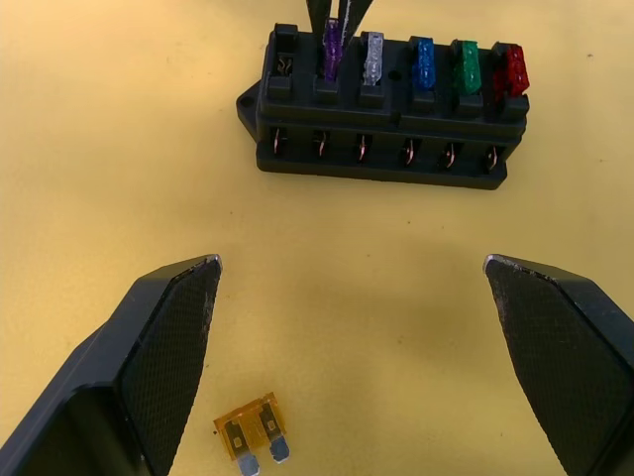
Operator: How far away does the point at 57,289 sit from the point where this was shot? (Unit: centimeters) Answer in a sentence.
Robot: The camera sees the point at 57,289 at a depth of 12.4 centimeters.
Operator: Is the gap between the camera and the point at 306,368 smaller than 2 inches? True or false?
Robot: false
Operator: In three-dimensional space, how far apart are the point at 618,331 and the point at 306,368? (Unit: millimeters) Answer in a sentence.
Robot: The point at 618,331 and the point at 306,368 are 79 millimeters apart.
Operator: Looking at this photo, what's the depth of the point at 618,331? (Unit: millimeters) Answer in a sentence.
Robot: The estimated depth of the point at 618,331 from the camera is 63 millimeters.
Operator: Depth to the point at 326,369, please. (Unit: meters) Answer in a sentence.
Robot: The distance between the lens and the point at 326,369 is 0.118 meters.
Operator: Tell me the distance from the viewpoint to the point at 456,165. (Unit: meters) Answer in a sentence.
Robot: The camera is separated from the point at 456,165 by 0.140 meters.
